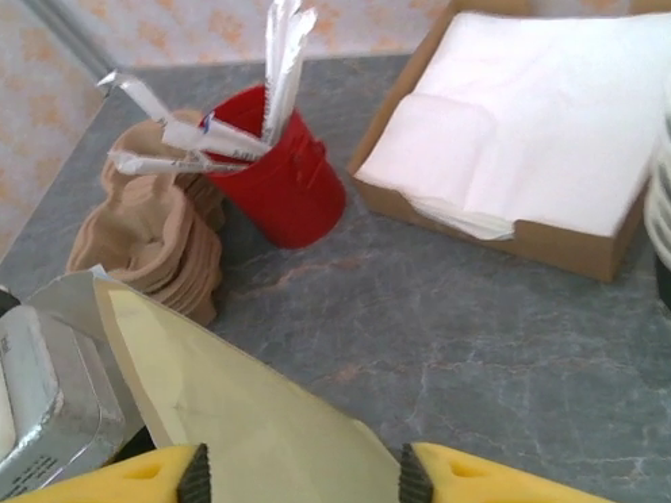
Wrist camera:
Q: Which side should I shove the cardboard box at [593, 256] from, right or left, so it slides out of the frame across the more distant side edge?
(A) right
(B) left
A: A
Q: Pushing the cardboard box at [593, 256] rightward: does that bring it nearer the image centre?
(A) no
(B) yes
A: A
